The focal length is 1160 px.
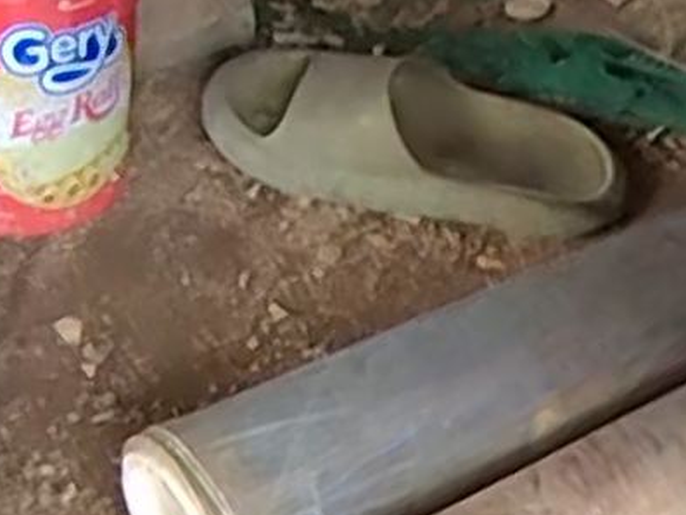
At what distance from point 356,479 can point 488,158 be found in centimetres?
31.3

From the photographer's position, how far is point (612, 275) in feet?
1.792

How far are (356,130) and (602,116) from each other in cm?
18.7

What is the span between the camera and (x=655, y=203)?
72.3 cm

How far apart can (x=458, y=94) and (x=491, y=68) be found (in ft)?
0.259

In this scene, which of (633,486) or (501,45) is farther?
(501,45)

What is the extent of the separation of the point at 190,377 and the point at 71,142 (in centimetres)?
14.0

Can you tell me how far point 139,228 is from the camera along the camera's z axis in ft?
2.100

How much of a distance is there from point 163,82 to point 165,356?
23.9 centimetres

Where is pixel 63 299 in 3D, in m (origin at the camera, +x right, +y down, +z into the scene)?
(-0.146, 0.022, 0.594)

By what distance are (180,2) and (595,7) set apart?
1.083 ft

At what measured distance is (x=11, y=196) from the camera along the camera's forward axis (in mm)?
599

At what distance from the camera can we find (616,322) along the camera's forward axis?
52.2cm

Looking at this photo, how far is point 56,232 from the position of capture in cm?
61.8

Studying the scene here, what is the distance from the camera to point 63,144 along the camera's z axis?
0.595m

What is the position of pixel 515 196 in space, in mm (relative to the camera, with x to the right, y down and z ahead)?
(96, -34, 663)

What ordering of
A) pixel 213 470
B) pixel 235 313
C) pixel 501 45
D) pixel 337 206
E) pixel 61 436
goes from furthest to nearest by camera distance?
pixel 501 45 → pixel 337 206 → pixel 235 313 → pixel 61 436 → pixel 213 470

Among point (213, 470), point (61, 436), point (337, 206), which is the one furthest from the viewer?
point (337, 206)

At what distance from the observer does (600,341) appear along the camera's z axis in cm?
51.3

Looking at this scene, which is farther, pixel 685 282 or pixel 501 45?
pixel 501 45

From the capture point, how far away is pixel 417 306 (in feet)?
2.040

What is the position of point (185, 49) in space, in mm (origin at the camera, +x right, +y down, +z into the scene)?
(-102, -135, 750)

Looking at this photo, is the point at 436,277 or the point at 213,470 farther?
the point at 436,277
